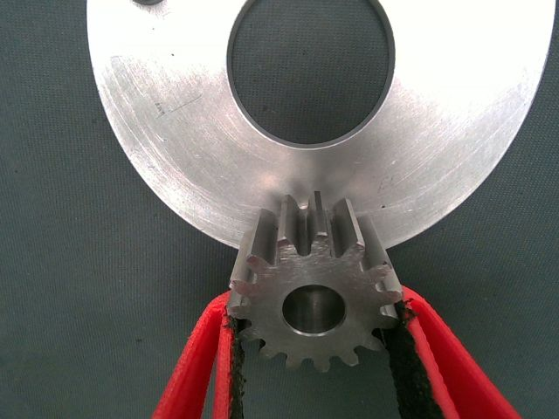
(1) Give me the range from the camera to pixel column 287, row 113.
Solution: Roughly 0.108 metres.
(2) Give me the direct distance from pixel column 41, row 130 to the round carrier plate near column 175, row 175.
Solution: Roughly 0.050 metres.
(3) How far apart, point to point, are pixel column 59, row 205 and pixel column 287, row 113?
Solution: Roughly 0.091 metres.
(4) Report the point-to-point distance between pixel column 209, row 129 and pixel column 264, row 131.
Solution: Roughly 0.017 metres.
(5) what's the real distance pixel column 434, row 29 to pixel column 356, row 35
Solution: Roughly 0.021 metres.
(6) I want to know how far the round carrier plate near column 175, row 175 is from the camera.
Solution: Roughly 0.110 metres.
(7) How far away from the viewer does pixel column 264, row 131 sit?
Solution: Roughly 0.108 metres.
